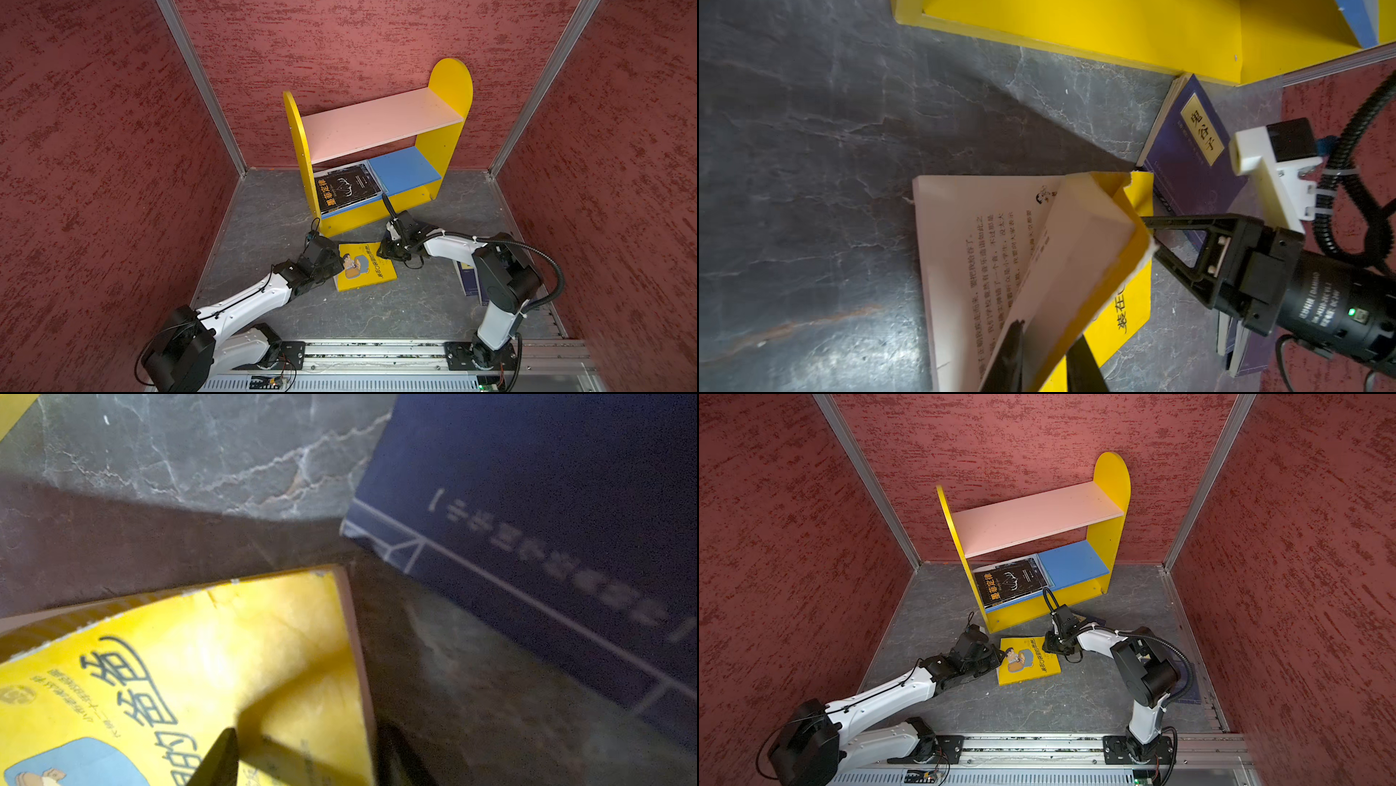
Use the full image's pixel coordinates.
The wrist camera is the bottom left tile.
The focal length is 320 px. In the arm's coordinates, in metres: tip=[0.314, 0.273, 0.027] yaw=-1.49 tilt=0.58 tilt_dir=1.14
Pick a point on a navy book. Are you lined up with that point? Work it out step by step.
Navy book: pixel (568, 488)
Spot straight below the gripper: (299, 750)
Error right in the picture: about 0.055 m
Error up in the picture: about 0.069 m
Picture right, in the arm's axes = (cos(yaw), sin(yaw)) = (cos(-1.49), sin(-1.49)) = (0.081, -0.997)
Picture up, in the arm's axes = (-sin(yaw), cos(yaw)) = (0.997, 0.081)
Move = error right * picture right + error up * picture up = 0.055 * (0.081, -0.997) + 0.069 * (0.997, 0.081) = (0.073, -0.049) m
New position = tip + move = (0.314, 0.273) + (0.073, -0.049) = (0.387, 0.224) m
Distance to move = sqrt(0.073^2 + (-0.049)^2) = 0.088 m
Lined up (within 0.02 m)? 0.088 >= 0.02, so no
